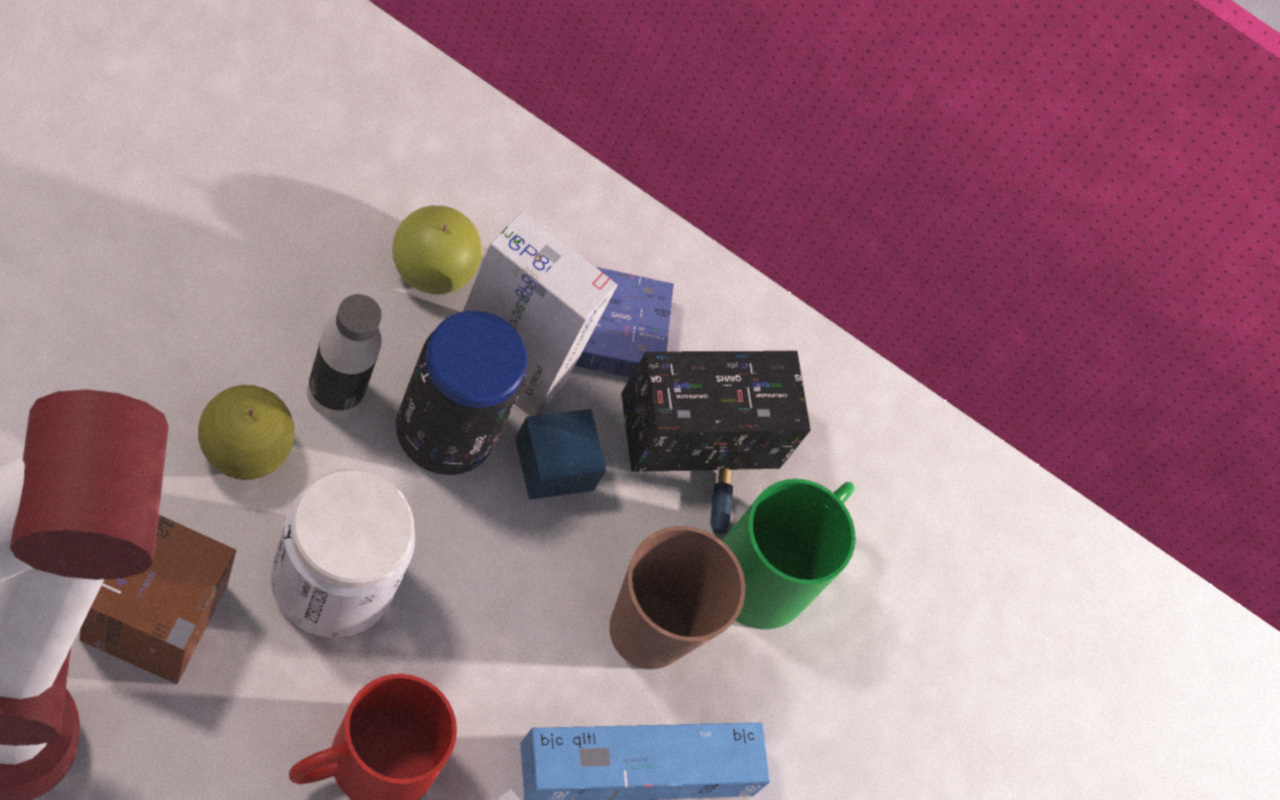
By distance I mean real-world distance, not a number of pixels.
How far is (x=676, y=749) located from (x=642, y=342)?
32.2cm

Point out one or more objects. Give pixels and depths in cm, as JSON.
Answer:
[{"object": "jar", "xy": [342, 553], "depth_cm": 146.2}]

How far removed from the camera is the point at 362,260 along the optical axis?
1683mm

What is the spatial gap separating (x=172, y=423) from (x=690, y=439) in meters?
0.376

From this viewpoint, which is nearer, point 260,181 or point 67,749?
point 67,749

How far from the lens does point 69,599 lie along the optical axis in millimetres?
1142

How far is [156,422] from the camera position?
42.03 inches

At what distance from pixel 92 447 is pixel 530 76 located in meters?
1.073

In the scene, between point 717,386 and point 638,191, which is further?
point 638,191

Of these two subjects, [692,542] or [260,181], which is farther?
[260,181]

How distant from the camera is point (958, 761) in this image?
1638 mm

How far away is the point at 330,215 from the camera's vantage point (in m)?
1.692

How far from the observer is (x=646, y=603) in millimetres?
1622

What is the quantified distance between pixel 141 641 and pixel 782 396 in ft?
1.634

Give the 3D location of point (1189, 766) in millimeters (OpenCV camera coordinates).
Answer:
(420, 280, 1684)

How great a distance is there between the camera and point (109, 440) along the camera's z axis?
1043 mm

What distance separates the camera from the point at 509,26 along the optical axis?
2009 mm

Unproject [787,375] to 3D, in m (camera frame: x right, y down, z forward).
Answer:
(0.110, -0.018, 1.646)
